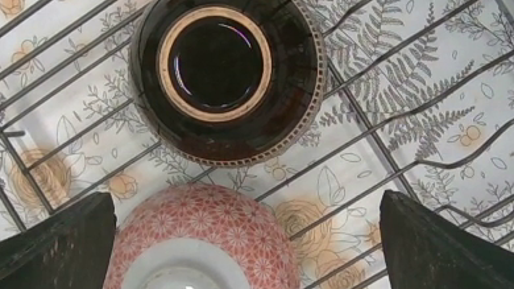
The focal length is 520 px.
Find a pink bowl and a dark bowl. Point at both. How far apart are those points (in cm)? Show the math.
Pink bowl: pixel (202, 287), depth ≈ 25.1 cm
Dark bowl: pixel (228, 62), depth ≈ 24.1 cm
Difference in the image plane ≈ 10.8 cm
Depth difference = 25.1 - 24.1 = 1.0 cm
Distance = √(difference in the image plane² + depth difference²) = √(10.8² + 1.0²) = 10.8 cm
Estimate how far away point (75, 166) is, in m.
0.338
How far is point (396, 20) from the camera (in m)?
0.317
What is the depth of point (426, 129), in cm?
31.9
